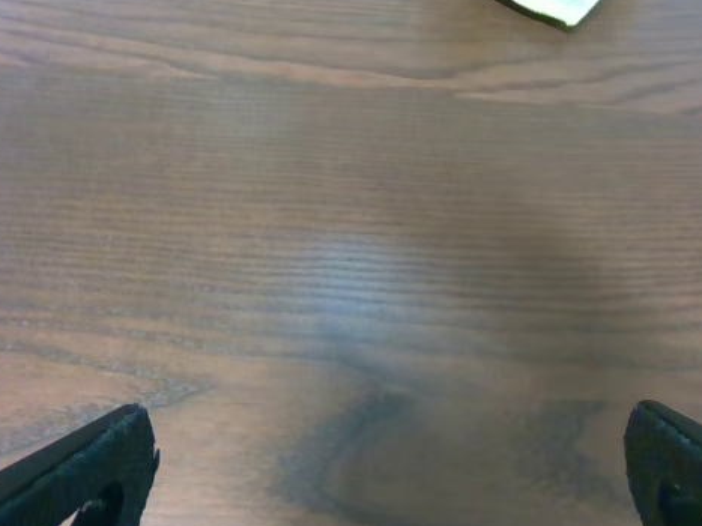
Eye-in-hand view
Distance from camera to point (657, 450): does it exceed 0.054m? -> yep
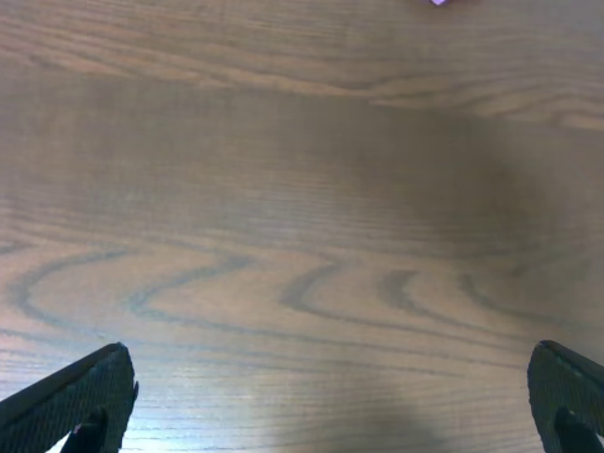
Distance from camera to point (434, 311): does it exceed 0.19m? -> yep
